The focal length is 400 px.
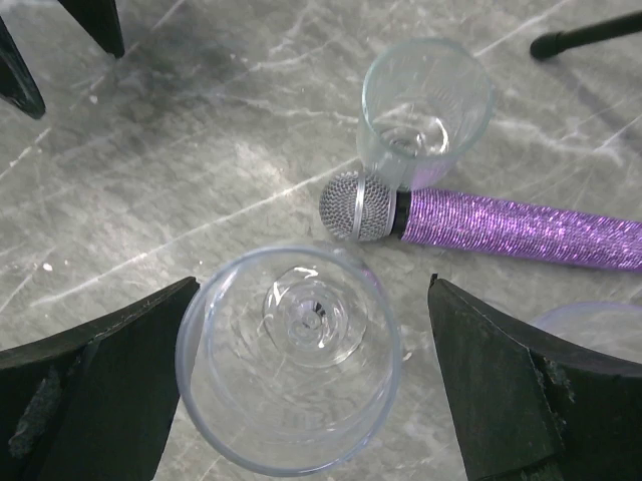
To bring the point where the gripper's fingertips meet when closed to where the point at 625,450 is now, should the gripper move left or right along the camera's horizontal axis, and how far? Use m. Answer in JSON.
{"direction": "right", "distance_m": 0.047}

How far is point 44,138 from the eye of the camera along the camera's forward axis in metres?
0.32

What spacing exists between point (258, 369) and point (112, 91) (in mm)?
264

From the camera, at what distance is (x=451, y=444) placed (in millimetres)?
289

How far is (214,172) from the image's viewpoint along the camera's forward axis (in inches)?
12.49

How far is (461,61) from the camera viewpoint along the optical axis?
20.7 centimetres

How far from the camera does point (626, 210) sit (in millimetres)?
306

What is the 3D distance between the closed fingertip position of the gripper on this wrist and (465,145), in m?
0.11

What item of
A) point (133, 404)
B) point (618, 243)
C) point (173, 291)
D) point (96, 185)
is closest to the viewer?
point (133, 404)

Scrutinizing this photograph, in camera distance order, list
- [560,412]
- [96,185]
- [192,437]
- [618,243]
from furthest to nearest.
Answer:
1. [96,185]
2. [192,437]
3. [618,243]
4. [560,412]

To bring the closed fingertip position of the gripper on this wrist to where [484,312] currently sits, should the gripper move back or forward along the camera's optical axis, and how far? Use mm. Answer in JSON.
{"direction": "back", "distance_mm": 42}

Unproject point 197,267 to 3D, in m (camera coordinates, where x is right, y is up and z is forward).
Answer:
(-0.103, -0.023, 0.309)

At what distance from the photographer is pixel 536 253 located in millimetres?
271

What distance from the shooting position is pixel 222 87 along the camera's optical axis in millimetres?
326

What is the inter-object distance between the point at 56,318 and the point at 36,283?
0.03 metres

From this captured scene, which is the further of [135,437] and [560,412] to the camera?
[135,437]

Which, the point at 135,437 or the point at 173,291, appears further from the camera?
the point at 173,291

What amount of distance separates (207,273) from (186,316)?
18.1 centimetres

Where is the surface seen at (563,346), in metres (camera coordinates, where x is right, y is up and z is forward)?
(0.051, -0.023, 0.084)

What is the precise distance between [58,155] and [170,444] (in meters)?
0.25

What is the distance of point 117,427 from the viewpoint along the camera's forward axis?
92 mm

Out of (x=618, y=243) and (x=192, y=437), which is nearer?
(x=618, y=243)

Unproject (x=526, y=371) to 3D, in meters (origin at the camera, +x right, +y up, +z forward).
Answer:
(0.038, -0.026, 0.076)

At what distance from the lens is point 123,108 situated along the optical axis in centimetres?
32.6

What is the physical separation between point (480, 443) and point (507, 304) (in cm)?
22.4

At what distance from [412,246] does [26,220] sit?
1.020 feet

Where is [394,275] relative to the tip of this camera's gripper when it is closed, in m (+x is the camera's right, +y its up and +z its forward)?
(0.056, -0.010, 0.155)
